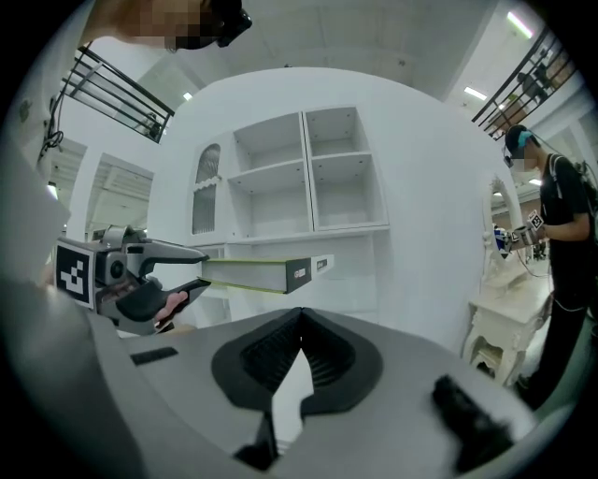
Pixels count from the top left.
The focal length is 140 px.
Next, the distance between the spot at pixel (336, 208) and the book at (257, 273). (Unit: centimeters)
69.5
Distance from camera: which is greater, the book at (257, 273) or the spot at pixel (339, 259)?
spot at pixel (339, 259)
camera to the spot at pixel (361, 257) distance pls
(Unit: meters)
0.722
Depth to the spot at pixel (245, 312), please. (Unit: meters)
0.676
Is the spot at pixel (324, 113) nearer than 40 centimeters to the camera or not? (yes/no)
No
